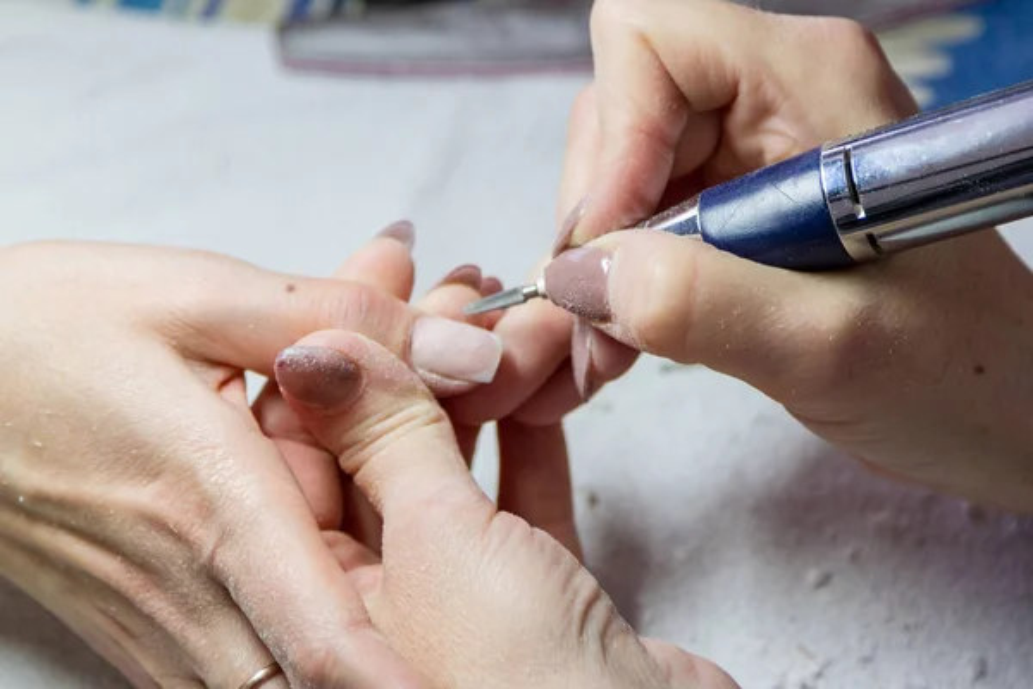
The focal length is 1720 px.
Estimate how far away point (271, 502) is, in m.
0.267
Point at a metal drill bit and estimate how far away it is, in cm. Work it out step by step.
Position in the image: (508, 298)
Edges: (463, 310), (544, 286)
Size in pixels = sqrt((544 - 463)^2 + (310 - 286)^2) = 84 px
Actual size ≈ 1.4 cm
Distance from the camera = focal length * actual size / size in pixels = 1720 * 1.4 / 84 = 28.7 cm
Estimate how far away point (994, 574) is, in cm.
30.1
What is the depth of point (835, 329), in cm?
25.4
